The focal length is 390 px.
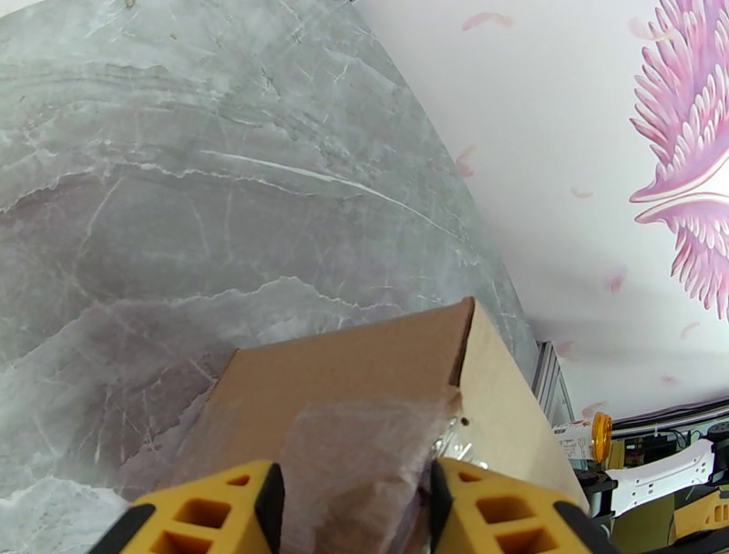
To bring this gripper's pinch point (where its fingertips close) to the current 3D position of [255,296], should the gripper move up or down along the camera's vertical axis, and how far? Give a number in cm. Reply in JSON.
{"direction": "up", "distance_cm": 4.1}

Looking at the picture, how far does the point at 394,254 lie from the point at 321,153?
11.6 centimetres

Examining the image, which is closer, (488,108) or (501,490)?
(501,490)

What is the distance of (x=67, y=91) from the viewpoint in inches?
6.46

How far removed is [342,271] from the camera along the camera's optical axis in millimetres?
309

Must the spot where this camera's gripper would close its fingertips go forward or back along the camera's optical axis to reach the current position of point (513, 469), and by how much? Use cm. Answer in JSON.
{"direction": "forward", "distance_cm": 3.0}

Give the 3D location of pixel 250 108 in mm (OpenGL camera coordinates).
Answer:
(-84, 140, -273)

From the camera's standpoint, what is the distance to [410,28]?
1.587 ft

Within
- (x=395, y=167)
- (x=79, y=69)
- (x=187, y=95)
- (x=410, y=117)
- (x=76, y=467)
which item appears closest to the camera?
(x=76, y=467)

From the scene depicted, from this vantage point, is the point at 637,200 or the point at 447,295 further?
the point at 637,200

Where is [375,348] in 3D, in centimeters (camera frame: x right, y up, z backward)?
(0.7, -2.3, -13.7)

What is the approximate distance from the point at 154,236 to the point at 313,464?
168 mm

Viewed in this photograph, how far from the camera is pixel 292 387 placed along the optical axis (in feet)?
0.508

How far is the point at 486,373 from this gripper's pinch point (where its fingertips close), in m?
0.052

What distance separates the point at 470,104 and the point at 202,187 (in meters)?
0.450

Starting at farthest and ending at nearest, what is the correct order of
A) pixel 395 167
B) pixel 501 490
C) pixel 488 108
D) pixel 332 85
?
pixel 488 108 → pixel 395 167 → pixel 332 85 → pixel 501 490

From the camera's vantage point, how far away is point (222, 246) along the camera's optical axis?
0.237 m

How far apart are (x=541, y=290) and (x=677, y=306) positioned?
28.9 centimetres

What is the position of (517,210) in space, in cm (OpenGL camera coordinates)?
(26.3, 12.2, -58.0)

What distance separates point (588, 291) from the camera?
58.8 cm

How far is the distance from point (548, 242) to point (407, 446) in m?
0.591

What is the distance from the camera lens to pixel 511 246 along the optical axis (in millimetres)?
618

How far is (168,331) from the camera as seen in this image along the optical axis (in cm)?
19.9

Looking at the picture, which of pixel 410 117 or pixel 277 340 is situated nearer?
pixel 277 340

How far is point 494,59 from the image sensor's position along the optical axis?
461 mm

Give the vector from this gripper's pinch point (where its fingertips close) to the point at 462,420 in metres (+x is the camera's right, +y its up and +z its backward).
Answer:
(0.028, 0.010, -0.012)
